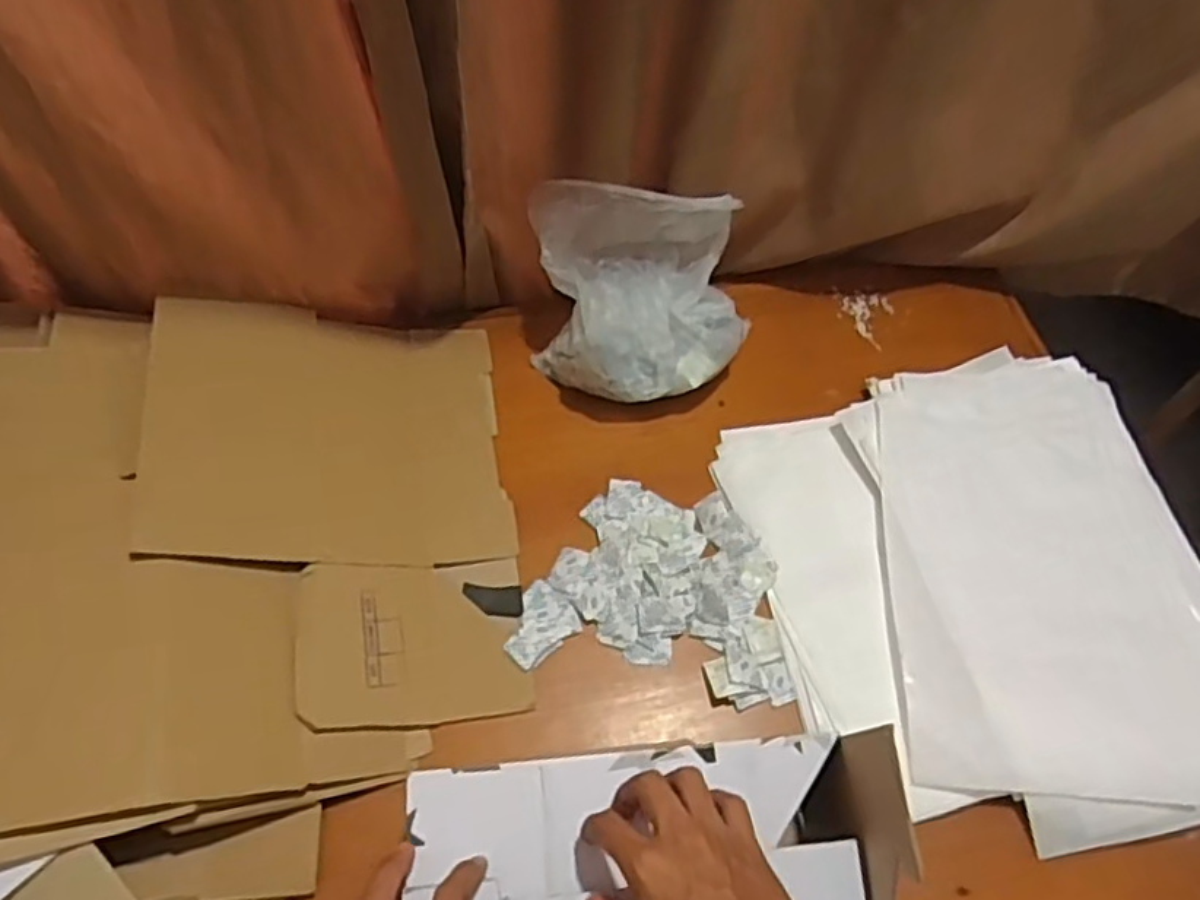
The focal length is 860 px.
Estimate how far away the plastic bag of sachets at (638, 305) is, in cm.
82.1
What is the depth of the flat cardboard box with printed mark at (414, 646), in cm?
70.6
